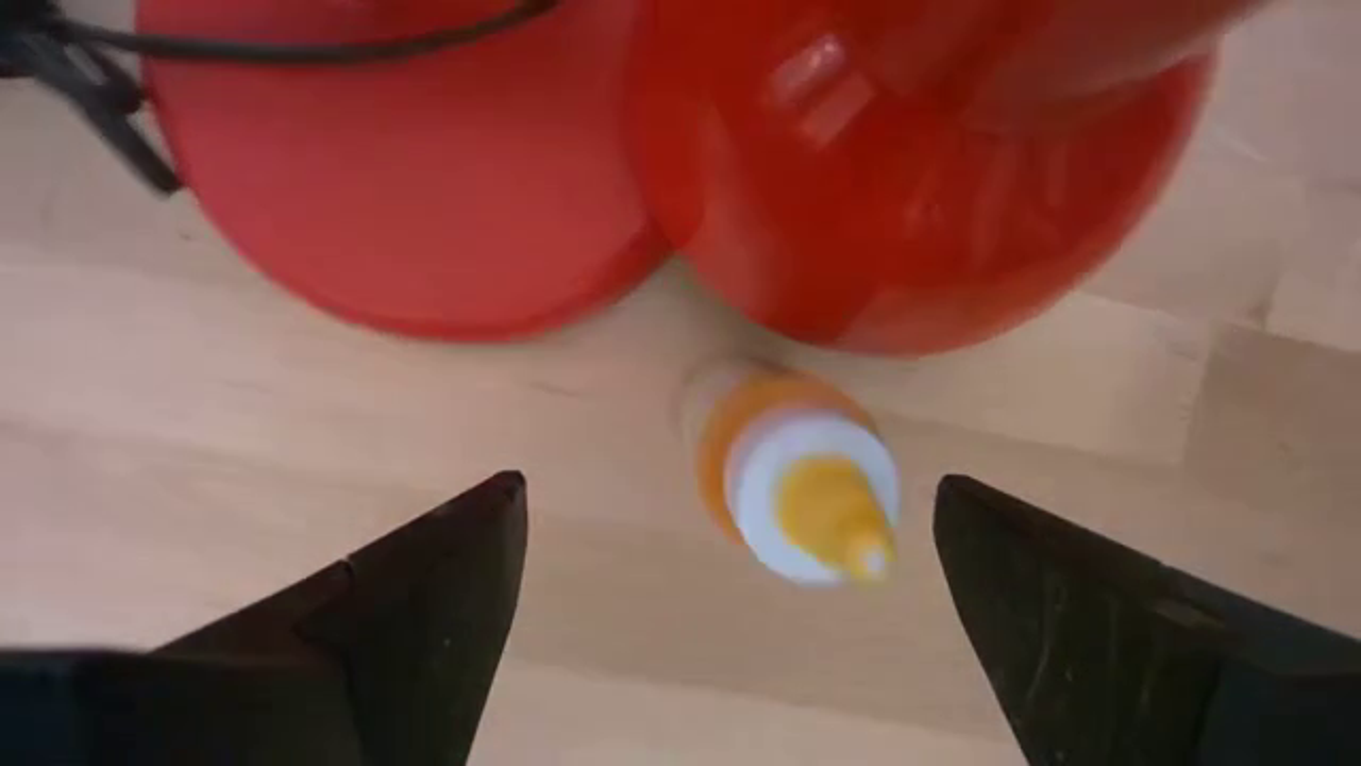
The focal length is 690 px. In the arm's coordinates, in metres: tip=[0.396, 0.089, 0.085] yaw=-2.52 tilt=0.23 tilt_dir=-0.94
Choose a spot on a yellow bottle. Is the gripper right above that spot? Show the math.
Yellow bottle: pixel (796, 471)
Going straight down, the gripper lands at: (743, 502)
Error right in the picture ≈ 0.007 m
Error up in the picture ≈ 0.006 m
Picture right, in the arm's axes = (cos(yaw), sin(yaw)) = (cos(-2.52), sin(-2.52)) = (-0.813, -0.582)
Picture up, in the arm's axes = (-sin(yaw), cos(yaw)) = (0.582, -0.813)
Move = error right × picture right + error up × picture up = 0.007 × (-0.813, -0.582) + 0.006 × (0.582, -0.813) = (-0.002, -0.009) m
Goal = tip + move = (0.396, 0.089) + (-0.002, -0.009) = (0.394, 0.080) m
Length of the move = √((-0.002)² + (-0.009)²) = 0.009 m
Lined up (within 0.02 m)? 0.009 < 0.02, so yes
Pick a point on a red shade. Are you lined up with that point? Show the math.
Red shade: pixel (904, 152)
Going straight down, the gripper lands at: (743, 502)
Error right in the picture ≈ 0.027 m
Error up in the picture ≈ 0.055 m
Picture right, in the arm's axes = (cos(yaw), sin(yaw)) = (cos(-2.52), sin(-2.52)) = (-0.813, -0.582)
Picture up, in the arm's axes = (-sin(yaw), cos(yaw)) = (0.582, -0.813)
Move = error right × picture right + error up × picture up = 0.027 × (-0.813, -0.582) + 0.055 × (0.582, -0.813) = (0.010, -0.060) m
Goal = tip + move = (0.396, 0.089) + (0.010, -0.060) = (0.406, 0.029) m
Length of the move = √(0.010² + (-0.060)²) = 0.061 m
Lined up (within 0.02 m)? 0.061 ≥ 0.02, so no
